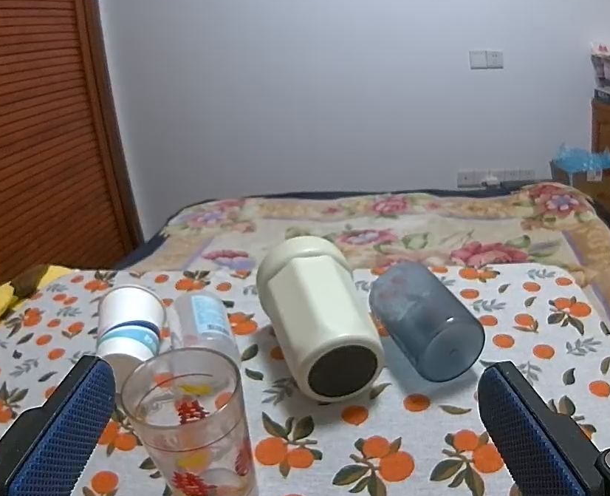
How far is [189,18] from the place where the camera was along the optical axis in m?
2.08

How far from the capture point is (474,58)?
6.533 feet

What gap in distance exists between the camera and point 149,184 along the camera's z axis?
2510 millimetres

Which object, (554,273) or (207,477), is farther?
(554,273)

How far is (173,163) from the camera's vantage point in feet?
7.99

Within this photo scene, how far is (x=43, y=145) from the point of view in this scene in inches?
42.04

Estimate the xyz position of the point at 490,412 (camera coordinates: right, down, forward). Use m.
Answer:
(0.046, 0.041, 0.102)

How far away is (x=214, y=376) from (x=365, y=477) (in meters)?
0.12

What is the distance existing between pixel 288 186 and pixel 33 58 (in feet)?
5.12

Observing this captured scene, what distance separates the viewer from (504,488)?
0.25m

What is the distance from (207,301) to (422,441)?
0.22 metres

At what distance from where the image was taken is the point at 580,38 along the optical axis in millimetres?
1838

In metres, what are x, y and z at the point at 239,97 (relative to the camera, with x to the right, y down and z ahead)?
(-0.335, -0.772, 2.232)

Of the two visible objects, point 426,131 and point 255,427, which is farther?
point 426,131

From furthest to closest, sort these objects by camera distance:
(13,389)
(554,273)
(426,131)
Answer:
(426,131)
(554,273)
(13,389)

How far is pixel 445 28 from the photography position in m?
1.95

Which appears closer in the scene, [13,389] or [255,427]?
[255,427]

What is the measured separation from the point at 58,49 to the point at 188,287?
3.361 feet

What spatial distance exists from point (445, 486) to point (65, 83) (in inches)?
53.36

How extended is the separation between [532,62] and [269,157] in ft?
4.82

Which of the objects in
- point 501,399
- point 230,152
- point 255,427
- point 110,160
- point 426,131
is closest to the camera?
point 501,399

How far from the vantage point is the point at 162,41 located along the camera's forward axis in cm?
214.8

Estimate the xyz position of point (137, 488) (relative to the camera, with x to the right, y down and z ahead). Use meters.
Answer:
(-0.117, 0.172, 0.275)
